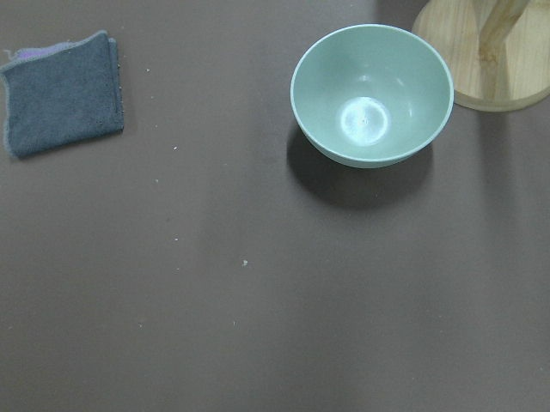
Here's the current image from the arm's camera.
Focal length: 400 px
Query: Give me the depth of the point at column 390, row 75.
A: 23.9 cm
B: 37.3 cm
Result: B
Query: Tell me which of the point at column 257, row 28 and the point at column 412, row 61 is more distant from the lens.
A: the point at column 257, row 28
B: the point at column 412, row 61
Result: A
Query: What's the range from the camera to the point at column 40, row 34?
A: 89.8 cm
B: 46.2 cm
Result: B
Query: Camera-to-point at column 122, row 156 range?
A: 57.1 cm
B: 40.2 cm
C: 81.0 cm
D: 114.9 cm
Result: B
Query: From this vantage point, how far off is the point at column 9, row 293?
A: 58.9 cm
B: 37.2 cm
Result: B
Query: Checking: how far is the point at column 38, row 393 from my camera right now?
A: 15.7 cm
B: 34.3 cm
Result: B
Query: Let me check the distance from the point at column 38, row 393 to the point at column 40, row 34.
A: 20.1 cm
B: 38.8 cm
C: 10.5 cm
Result: B
